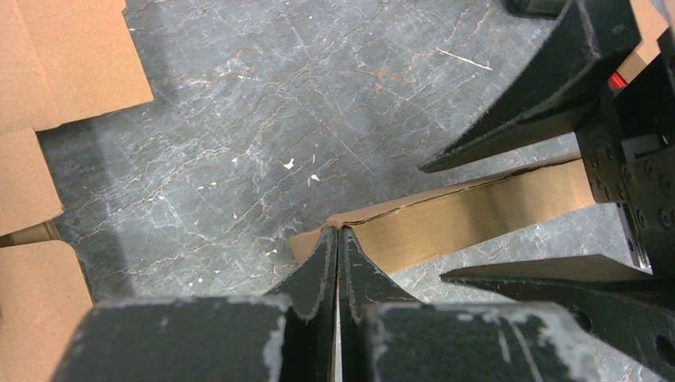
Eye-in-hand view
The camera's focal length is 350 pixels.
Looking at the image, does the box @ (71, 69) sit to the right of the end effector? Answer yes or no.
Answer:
no
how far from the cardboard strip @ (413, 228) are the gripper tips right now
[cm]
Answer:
4.2
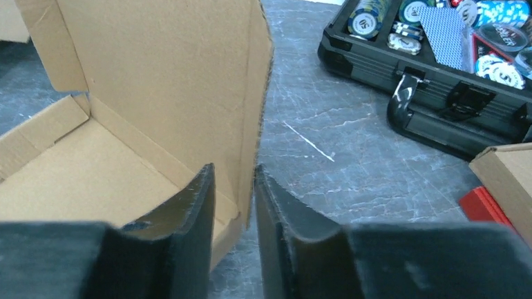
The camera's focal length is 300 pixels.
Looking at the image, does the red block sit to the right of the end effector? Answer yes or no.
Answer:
yes
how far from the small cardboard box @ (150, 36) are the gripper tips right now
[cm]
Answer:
8.6
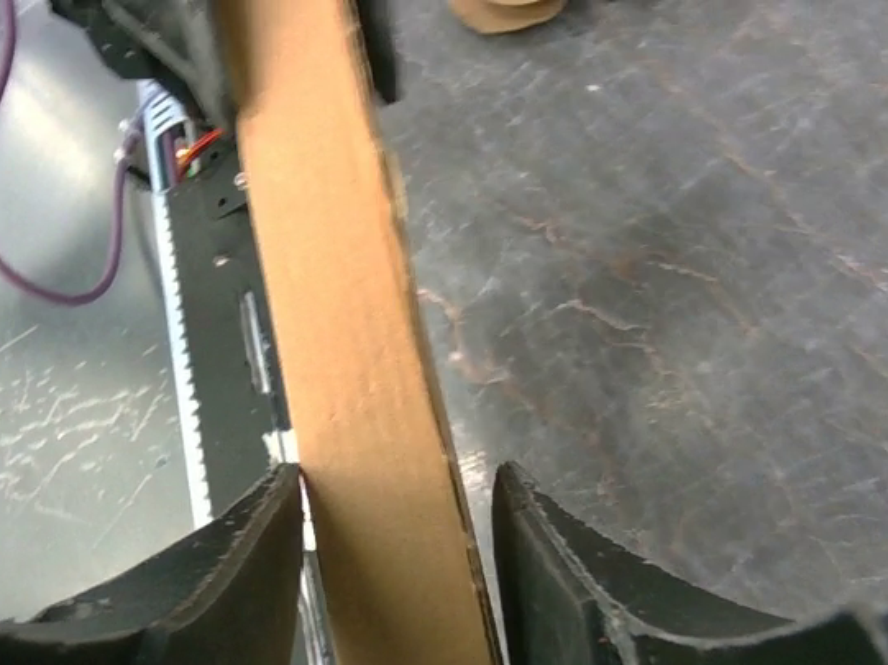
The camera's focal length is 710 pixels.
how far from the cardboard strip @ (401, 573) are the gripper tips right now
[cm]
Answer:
2.4
